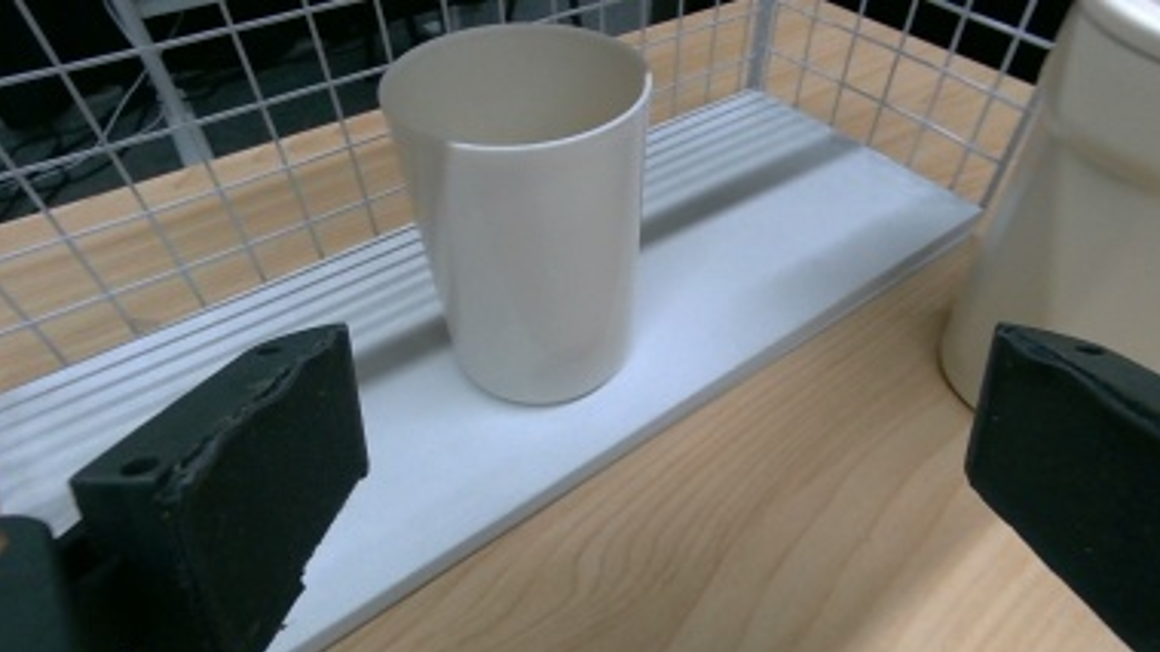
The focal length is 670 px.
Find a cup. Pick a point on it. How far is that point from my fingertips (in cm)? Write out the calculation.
Where the fingertips would meet: pixel (677, 379), depth: about 11.2 cm
Cup: pixel (512, 99), depth: about 20.9 cm
Forward = object depth - fingertip depth = 20.9 - 11.2 = 9.7 cm
Right of the fingertips: about -4.3 cm
Down from the fingertips: about -8.6 cm
Total distance = sqrt(forward^2 + right^2 + down^2) = sqrt(9.7^2 + (-4.3)^2 + (-8.6)^2) = 13.7 cm
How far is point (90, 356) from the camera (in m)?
0.244
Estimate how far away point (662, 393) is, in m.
0.236
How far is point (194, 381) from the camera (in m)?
0.237
